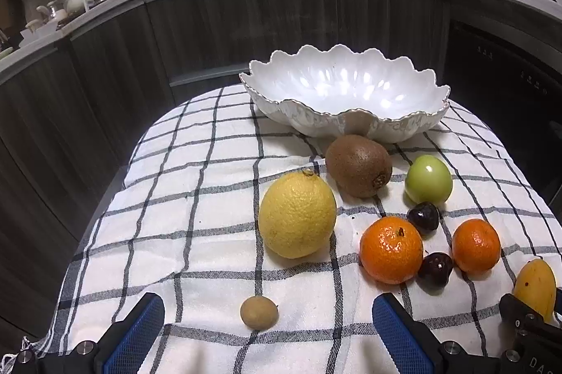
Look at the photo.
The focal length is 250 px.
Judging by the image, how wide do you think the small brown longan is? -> approx. 2.2 centimeters
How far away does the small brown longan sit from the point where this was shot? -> approx. 14.7 centimeters
